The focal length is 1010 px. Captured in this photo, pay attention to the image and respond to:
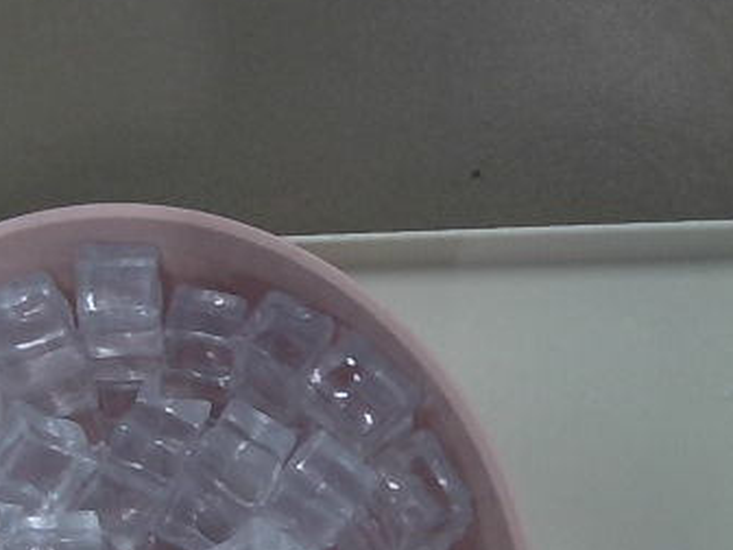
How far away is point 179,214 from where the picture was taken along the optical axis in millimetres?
233

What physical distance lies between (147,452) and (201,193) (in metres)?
0.10

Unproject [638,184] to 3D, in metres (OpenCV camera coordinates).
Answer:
(0.083, -0.027, 0.318)

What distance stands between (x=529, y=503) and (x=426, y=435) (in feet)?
0.21

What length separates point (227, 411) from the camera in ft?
0.89

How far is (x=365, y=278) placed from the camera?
0.32 m

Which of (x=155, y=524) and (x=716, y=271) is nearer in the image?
(x=155, y=524)

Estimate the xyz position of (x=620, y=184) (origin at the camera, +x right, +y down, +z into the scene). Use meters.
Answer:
(0.078, -0.027, 0.319)

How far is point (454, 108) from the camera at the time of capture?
33.2cm

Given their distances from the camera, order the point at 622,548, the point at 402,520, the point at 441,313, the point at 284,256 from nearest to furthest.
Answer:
the point at 284,256
the point at 402,520
the point at 622,548
the point at 441,313

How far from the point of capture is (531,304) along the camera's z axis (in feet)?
1.03

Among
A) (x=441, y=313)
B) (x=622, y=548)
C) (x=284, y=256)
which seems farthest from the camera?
(x=441, y=313)

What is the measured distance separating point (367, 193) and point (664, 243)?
93 millimetres

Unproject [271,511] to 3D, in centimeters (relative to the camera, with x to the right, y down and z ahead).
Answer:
(-2.4, 6.1, 25.5)

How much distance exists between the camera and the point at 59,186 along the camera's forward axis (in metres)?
0.35

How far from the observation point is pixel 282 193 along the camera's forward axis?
0.34 meters

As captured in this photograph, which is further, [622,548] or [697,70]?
[697,70]

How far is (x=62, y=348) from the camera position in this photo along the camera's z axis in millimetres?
260

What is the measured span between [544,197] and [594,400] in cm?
6.5

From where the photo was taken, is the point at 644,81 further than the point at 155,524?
Yes

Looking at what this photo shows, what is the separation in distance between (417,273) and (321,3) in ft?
0.32

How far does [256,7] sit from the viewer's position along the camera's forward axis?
1.148ft

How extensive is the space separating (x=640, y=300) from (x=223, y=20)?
167 mm
